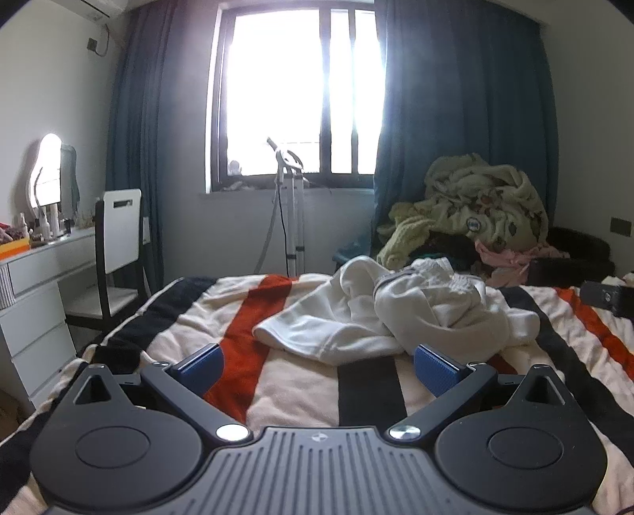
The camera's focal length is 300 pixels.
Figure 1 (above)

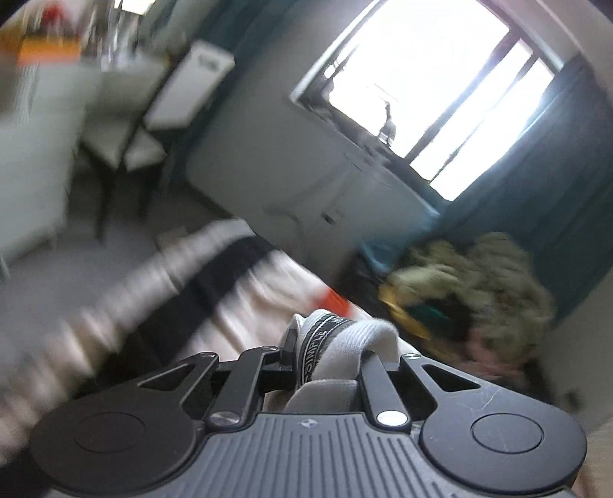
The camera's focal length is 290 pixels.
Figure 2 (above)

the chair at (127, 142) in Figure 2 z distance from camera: 0.8 m.
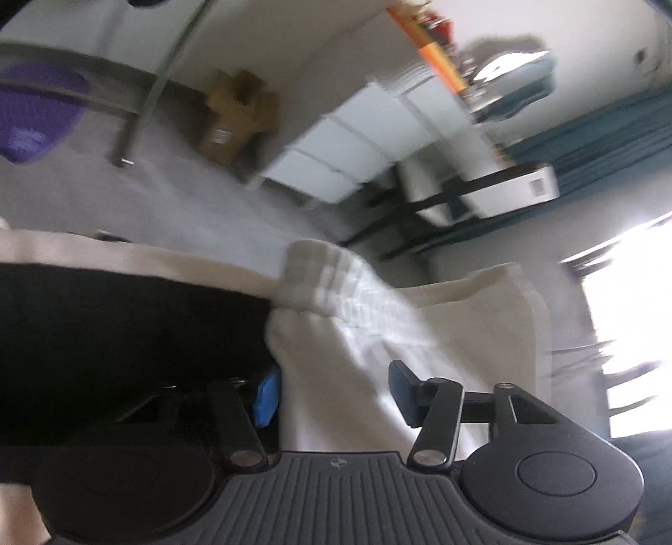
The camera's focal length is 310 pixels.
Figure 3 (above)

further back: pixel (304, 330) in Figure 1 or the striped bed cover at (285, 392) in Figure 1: Pixel (304, 330) in Figure 1.
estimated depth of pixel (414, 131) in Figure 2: 1.5 m.
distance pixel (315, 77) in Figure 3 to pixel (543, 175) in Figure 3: 0.9 m.
